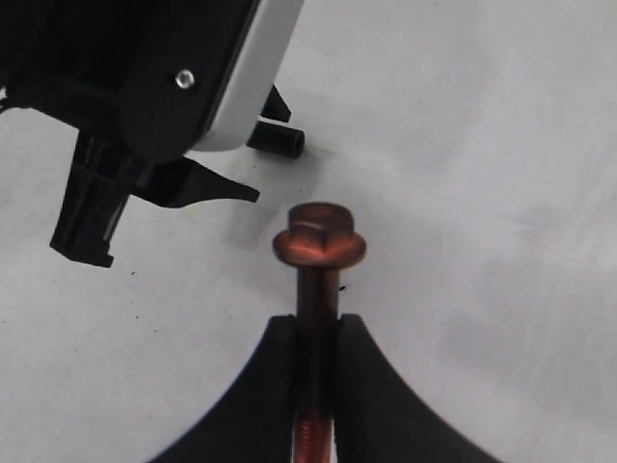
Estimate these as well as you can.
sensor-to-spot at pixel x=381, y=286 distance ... 0.259 m
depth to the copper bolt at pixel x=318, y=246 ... 0.096 m
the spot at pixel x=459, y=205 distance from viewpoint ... 0.262 m
